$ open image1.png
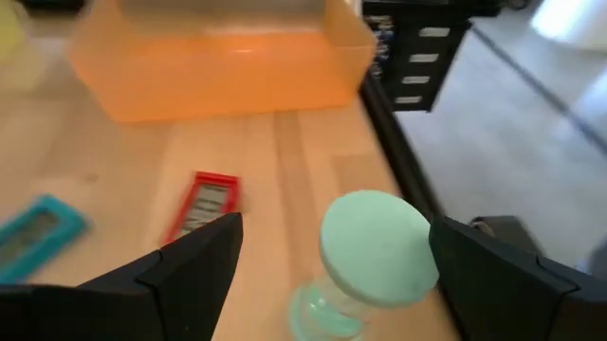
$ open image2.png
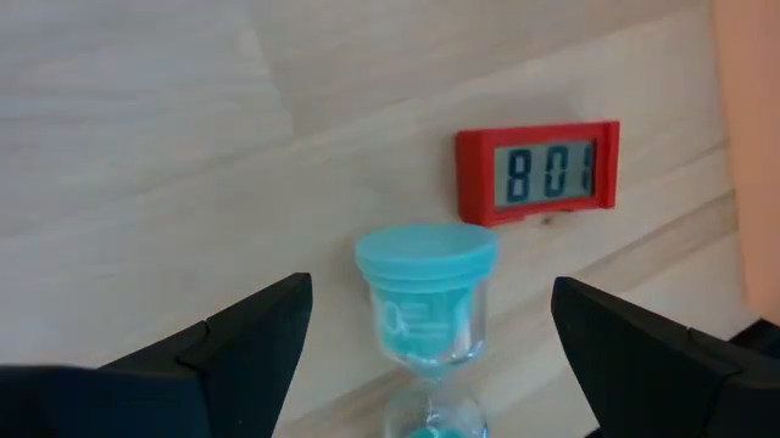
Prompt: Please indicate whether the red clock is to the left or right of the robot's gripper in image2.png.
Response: right

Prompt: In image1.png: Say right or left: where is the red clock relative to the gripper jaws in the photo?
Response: left

